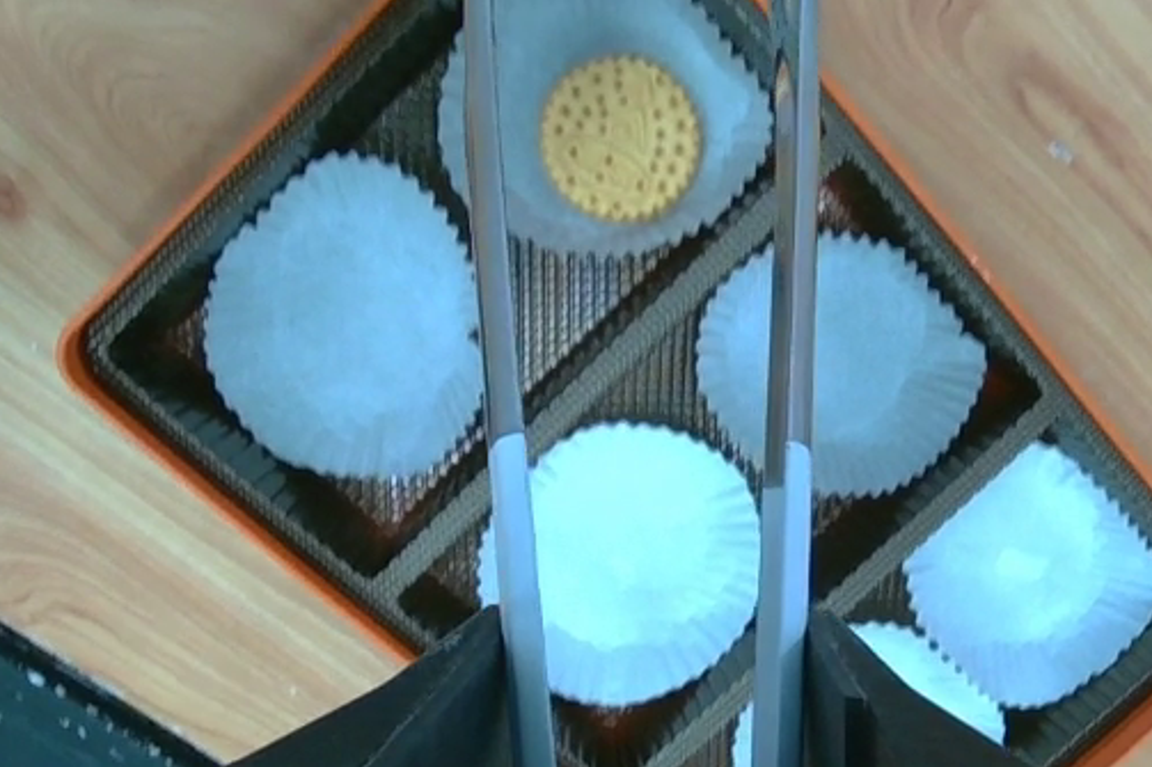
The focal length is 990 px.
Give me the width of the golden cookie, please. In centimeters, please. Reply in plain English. Width-wise, the golden cookie comes in at 4.7 cm.
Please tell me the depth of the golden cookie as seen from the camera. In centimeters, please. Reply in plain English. The golden cookie lies at roughly 29.3 cm from the camera.
